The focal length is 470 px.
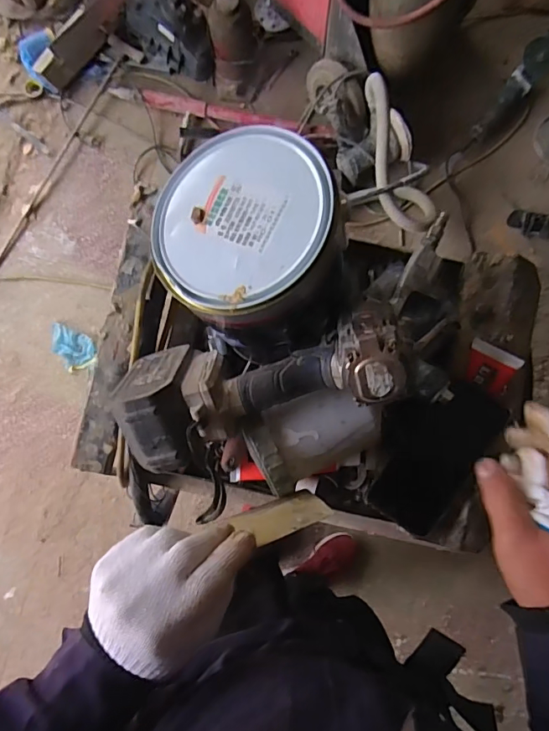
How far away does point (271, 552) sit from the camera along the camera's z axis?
44.63 inches

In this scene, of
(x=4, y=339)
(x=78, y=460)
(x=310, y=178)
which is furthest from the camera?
(x=4, y=339)

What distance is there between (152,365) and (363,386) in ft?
0.685

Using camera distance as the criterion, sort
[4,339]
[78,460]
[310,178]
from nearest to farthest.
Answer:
1. [310,178]
2. [78,460]
3. [4,339]

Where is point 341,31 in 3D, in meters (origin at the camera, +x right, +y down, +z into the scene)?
(0.164, -0.825, 1.301)

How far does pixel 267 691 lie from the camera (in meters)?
0.311

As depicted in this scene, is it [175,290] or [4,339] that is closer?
[175,290]

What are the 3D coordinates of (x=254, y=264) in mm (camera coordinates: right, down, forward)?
(-16, -76, 376)

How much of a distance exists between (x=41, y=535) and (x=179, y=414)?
4.037ft

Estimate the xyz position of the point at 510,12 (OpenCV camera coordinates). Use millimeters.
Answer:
(686, -1018, 1541)

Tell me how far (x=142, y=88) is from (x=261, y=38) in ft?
1.206

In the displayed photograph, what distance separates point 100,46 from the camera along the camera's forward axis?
4.852 feet

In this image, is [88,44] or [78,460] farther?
[88,44]

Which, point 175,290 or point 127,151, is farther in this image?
point 127,151

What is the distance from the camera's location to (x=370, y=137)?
1369mm

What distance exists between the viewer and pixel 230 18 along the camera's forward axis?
4.201ft

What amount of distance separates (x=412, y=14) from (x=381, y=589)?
4.841 ft

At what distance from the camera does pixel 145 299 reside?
19.83 inches

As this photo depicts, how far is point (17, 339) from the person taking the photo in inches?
55.53

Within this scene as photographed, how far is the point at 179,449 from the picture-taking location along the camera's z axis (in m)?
0.405

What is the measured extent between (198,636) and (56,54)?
5.264 ft

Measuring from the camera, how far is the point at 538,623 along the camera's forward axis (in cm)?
34.7

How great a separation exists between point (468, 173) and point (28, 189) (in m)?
1.309
